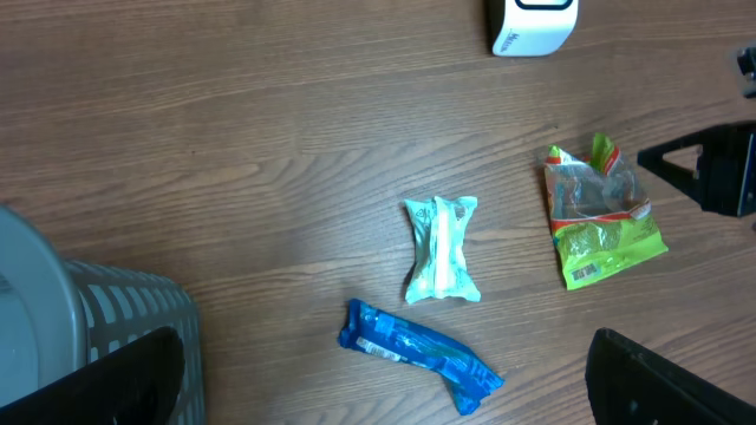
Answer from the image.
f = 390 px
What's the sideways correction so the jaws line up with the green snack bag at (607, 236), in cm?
26.7 cm to the right
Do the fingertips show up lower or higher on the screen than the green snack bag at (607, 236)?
lower
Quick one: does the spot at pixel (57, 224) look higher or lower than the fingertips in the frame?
higher
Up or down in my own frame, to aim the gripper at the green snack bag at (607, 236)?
down
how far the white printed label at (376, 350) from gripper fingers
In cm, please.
approximately 32.4 cm
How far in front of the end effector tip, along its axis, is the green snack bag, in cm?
approximately 32.0 cm
